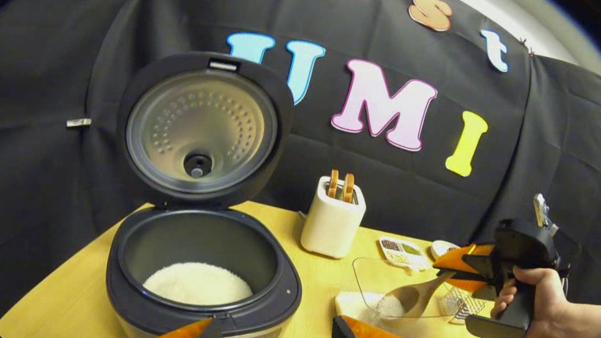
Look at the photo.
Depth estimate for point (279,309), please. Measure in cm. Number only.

21.1

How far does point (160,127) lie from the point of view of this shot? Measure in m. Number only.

0.285

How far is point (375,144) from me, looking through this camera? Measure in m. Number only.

0.869

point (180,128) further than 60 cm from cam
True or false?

false

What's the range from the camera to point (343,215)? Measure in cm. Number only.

54.4

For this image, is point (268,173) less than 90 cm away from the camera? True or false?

true

